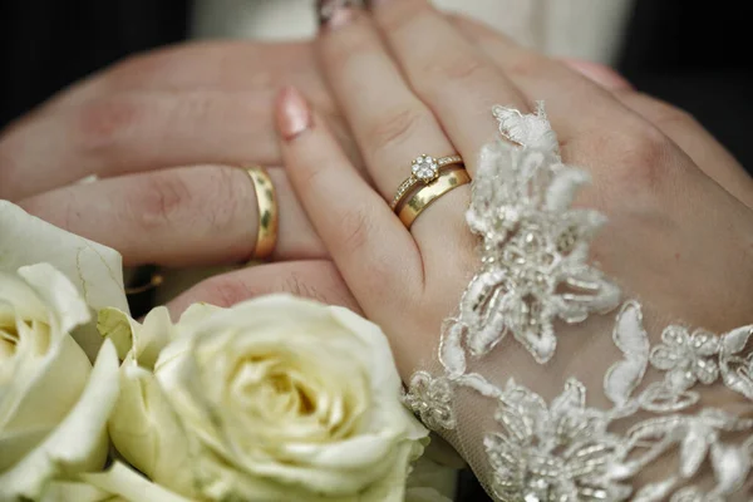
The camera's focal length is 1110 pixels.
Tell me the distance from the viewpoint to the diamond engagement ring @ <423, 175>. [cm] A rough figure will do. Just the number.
23
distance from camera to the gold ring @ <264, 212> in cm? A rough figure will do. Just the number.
26
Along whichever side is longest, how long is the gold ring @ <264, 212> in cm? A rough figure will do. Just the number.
2
